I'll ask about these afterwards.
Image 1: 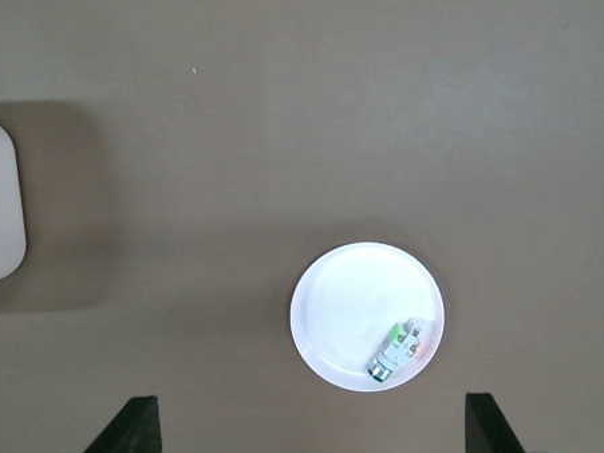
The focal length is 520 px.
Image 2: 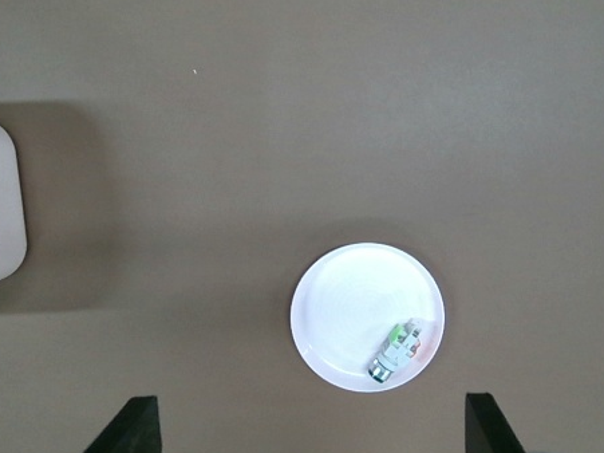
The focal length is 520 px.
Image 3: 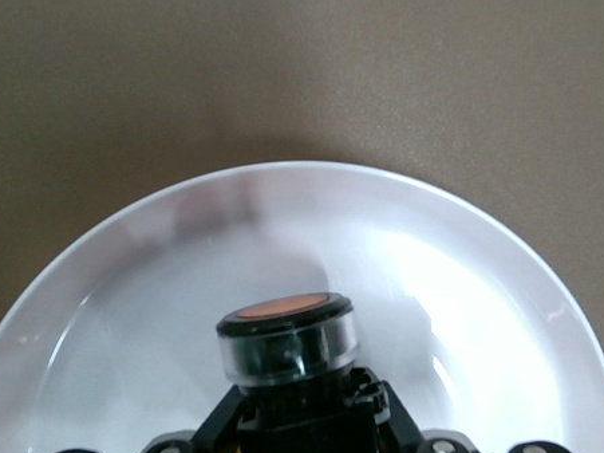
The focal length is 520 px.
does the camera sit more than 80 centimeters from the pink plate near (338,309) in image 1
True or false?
False
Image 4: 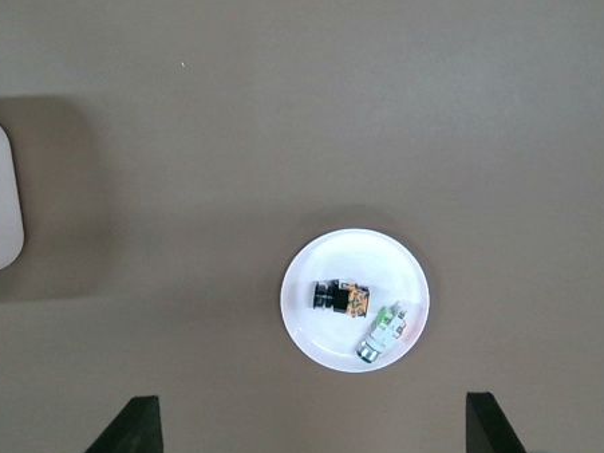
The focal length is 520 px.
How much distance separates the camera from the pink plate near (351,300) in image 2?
~62.4 centimeters
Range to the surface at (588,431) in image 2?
~62.1 centimeters
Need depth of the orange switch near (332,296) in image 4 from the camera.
~62.9 centimeters
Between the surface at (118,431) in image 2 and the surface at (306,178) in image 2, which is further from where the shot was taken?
The surface at (306,178) in image 2
